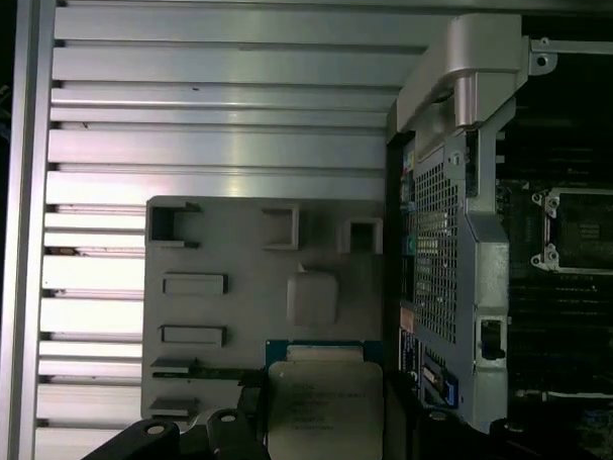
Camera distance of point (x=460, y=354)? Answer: The camera is 8.6 in from point (x=460, y=354).
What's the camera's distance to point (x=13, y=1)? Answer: 47.8 in from the camera.
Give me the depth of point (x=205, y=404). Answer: It's 14.0 in away.
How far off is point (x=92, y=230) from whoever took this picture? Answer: The depth is 14.6 in.
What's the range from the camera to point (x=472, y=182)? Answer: It's 8.6 in away.
